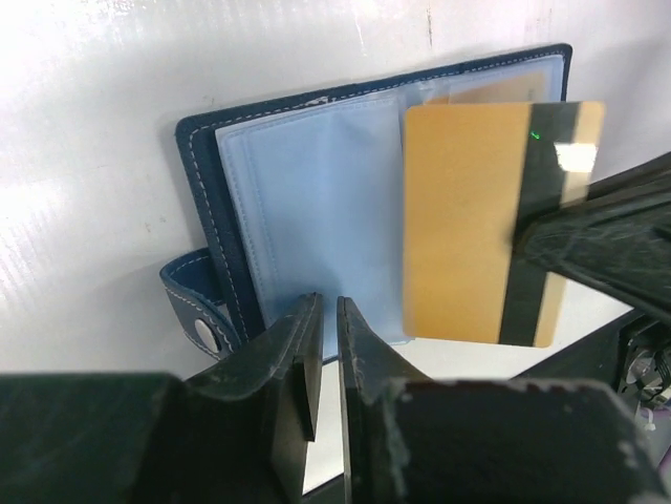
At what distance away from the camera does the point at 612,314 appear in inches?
10.71

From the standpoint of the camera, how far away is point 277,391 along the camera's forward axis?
0.231ft

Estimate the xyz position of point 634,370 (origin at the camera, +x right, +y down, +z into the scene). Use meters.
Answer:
(0.222, 0.086, 0.306)

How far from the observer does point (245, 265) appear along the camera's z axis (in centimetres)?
13.1

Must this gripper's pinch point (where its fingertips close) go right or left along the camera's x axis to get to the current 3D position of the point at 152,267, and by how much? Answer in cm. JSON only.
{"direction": "left", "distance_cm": 5.3}

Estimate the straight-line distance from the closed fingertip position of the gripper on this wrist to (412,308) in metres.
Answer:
0.03

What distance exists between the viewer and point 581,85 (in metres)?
0.18

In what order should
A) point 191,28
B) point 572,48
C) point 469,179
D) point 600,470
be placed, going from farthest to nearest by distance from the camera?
1. point 572,48
2. point 469,179
3. point 191,28
4. point 600,470

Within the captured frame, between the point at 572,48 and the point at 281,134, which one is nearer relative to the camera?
the point at 281,134

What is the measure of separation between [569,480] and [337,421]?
0.17 metres

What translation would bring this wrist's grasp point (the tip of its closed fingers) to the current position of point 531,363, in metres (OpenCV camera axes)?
(0.120, 0.049, 0.098)

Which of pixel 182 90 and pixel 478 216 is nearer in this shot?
pixel 182 90

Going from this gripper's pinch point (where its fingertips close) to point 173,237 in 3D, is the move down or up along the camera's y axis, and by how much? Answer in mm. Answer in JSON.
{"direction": "up", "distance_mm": 22}

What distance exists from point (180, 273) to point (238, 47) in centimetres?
6.7

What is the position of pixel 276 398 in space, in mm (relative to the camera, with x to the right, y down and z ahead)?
(-11, 24, 69)

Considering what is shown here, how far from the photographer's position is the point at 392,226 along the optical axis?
15.0 cm

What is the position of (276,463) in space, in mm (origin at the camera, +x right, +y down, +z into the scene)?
(-11, 36, 71)

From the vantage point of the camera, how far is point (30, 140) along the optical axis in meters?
0.10

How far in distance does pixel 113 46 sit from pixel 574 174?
130 millimetres

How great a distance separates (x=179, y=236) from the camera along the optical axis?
125 mm

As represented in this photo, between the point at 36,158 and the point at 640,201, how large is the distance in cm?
15.9

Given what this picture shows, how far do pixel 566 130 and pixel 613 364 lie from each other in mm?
257

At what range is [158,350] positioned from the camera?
0.14 meters

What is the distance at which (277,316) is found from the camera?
14.2cm

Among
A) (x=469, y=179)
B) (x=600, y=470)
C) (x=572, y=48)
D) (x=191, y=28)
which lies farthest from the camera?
(x=572, y=48)

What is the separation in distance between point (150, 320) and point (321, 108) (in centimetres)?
8.6
